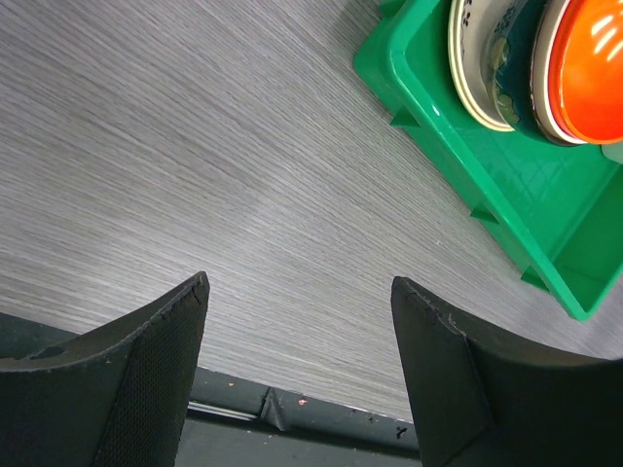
The point at (315, 116) sits 25.5 centimetres from the camera.
The camera depth at the point at (324, 221) is 28.3 centimetres.
In this image, the depth of the point at (93, 384) is roughly 6.8 centimetres.
The real-world distance between the point at (315, 116) and the point at (219, 386) is approximately 22.0 centimetres.
The estimated depth of the point at (479, 79) from the camera is 27.6 centimetres.
